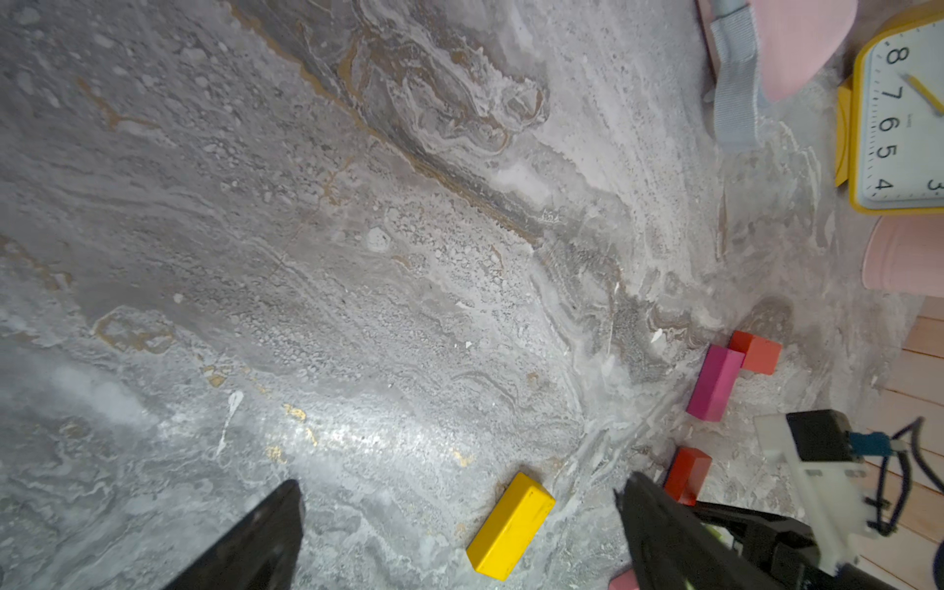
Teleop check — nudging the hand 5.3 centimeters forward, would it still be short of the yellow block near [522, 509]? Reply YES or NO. YES
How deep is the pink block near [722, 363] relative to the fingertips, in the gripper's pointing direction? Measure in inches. Projected onto the approach axis, the distance from the fingertips to the pink block near [722, 363] comes to 6.2 inches.
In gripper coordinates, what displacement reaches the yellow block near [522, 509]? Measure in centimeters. The hand-frame displacement from the fingertips to the yellow block near [522, 509] is 3.6 centimeters right, 11.2 centimeters down and 6.7 centimeters forward.
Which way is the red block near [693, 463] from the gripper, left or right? Relative to the end effector, the red block near [693, 463] falls on the right.
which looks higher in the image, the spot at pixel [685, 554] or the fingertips In the image, the fingertips appear higher than the spot at pixel [685, 554].
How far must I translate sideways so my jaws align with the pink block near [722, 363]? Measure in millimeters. Centering the tool tip on the pink block near [722, 363] calls for a sideways translation of 213 millimeters right.
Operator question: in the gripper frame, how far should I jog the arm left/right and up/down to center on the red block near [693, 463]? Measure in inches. The in-plane displacement from the gripper axis to the red block near [693, 463] amounts to 7.8 inches right and 6.2 inches down.
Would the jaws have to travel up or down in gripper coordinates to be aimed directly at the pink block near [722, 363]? For pointing at the pink block near [722, 363], the required vertical shift in the gripper's frame is down.
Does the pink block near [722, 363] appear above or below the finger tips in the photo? The pink block near [722, 363] appears above the finger tips in the photo.
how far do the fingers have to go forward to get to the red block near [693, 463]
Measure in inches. Ignoring sideways offset, the red block near [693, 463] is ahead of the fingertips along the gripper's axis by 5.2 inches.
